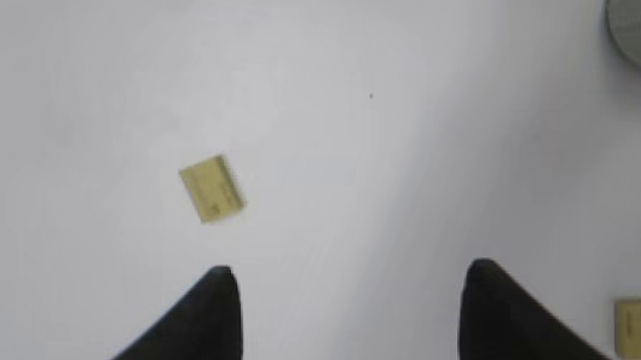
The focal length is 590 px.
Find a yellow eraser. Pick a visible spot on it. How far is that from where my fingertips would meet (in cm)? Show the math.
Where the fingertips would meet: pixel (352, 308), depth ≈ 12.1 cm
Yellow eraser: pixel (214, 193), depth ≈ 31.2 cm
Ahead = object depth - fingertip depth = 31.2 - 12.1 = 19.1 cm
Right of the fingertips ≈ -7.4 cm
Down from the fingertips ≈ -2.0 cm
Straight-line distance = sqrt(ahead^2 + right^2 + down^2) = sqrt(19.1^2 + (-7.4)^2 + (-2.0)^2) = 20.6 cm
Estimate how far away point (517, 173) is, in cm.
31.3
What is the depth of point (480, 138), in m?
0.31
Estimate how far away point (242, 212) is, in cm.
31.7
